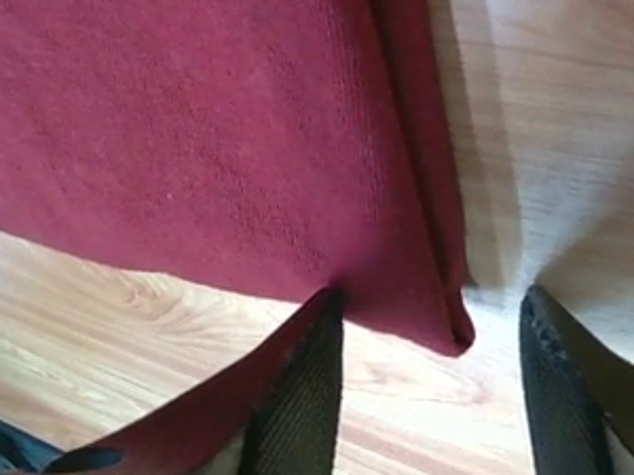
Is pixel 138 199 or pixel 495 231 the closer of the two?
pixel 495 231

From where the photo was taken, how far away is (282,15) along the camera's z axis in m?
0.115

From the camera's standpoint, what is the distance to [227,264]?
164 mm

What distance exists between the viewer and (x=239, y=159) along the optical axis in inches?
5.53

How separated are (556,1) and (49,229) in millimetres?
129

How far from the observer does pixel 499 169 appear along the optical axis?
0.129 meters

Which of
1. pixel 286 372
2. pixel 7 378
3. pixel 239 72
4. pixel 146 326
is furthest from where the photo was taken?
pixel 7 378

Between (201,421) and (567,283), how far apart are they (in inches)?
2.87

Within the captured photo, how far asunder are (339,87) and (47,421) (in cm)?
33.6

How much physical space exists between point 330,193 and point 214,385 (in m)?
0.042

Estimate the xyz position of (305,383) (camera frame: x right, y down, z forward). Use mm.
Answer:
(-1, 19, 110)

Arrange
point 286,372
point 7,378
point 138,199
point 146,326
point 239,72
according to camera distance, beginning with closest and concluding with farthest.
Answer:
point 286,372, point 239,72, point 138,199, point 146,326, point 7,378

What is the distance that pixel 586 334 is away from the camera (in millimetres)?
116

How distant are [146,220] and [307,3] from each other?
0.070 metres

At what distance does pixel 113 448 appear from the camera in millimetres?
85

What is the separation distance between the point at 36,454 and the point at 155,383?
0.666 ft

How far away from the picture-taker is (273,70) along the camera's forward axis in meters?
0.123

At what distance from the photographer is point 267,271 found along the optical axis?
0.159 m

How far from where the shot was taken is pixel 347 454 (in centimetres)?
23.9

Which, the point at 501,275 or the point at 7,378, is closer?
the point at 501,275

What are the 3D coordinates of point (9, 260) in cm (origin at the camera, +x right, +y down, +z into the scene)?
(-10.1, 0.7, 28.9)

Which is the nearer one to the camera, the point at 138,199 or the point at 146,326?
the point at 138,199

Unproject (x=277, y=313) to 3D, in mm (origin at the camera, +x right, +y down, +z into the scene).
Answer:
(-9, 18, 205)
